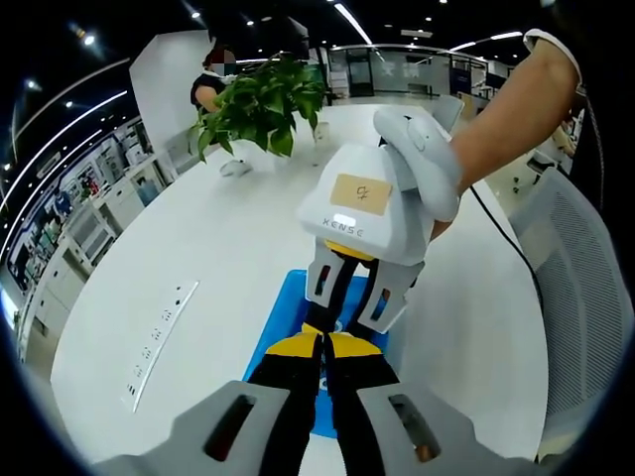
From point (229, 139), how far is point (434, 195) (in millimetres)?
561

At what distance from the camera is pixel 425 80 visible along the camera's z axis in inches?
166.70

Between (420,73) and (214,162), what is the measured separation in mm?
6440

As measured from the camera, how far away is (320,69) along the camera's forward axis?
1.29 metres

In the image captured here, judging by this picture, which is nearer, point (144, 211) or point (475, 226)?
point (475, 226)

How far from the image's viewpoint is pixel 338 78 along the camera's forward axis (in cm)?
508.8

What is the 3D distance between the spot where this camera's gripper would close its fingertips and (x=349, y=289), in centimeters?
12.7

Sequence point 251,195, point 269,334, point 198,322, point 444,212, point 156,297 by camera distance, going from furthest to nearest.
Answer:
point 251,195, point 156,297, point 198,322, point 269,334, point 444,212

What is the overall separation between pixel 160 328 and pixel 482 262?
54.0cm

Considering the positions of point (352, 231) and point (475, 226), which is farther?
point (475, 226)

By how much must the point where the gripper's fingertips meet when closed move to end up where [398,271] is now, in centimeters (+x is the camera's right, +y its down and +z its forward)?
(5.1, -3.5, 2.7)

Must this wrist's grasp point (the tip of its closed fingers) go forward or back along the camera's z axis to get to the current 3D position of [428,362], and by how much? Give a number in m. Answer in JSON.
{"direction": "forward", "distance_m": 0.068}

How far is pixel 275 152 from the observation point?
1.608 feet

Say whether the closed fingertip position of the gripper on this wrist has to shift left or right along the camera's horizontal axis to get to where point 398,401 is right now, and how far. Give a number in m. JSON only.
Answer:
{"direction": "right", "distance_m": 0.021}

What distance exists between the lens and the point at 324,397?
0.17 meters

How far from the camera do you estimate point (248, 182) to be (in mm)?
567

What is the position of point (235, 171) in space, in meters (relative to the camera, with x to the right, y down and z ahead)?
(-0.282, -0.220, 0.621)

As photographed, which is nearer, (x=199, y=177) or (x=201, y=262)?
(x=201, y=262)

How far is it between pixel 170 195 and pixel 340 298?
80.6 centimetres

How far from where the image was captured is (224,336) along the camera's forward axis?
242mm

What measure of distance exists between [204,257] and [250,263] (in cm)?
11.2

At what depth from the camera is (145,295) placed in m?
0.31

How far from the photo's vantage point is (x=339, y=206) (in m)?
0.09

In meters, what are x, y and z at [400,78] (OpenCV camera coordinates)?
(2.303, -4.680, 4.510)

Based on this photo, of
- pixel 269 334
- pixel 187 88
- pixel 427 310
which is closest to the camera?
pixel 269 334

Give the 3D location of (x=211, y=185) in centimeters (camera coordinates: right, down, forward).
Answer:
(-36.4, -17.4, 61.3)

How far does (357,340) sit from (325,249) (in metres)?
0.08
